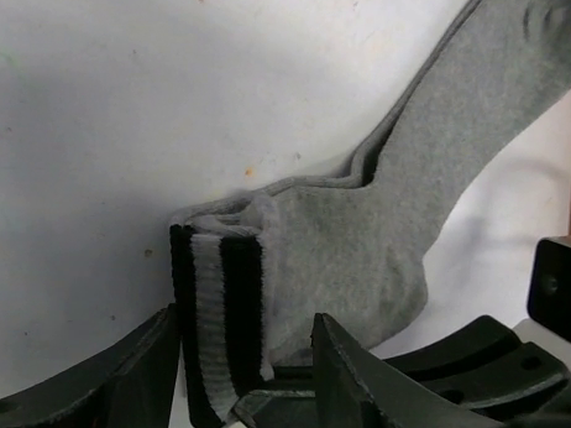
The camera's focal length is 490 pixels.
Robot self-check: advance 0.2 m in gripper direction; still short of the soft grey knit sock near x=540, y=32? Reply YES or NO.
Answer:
NO.
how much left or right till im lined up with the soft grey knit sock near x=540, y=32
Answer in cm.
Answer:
Right by 13.4 cm.
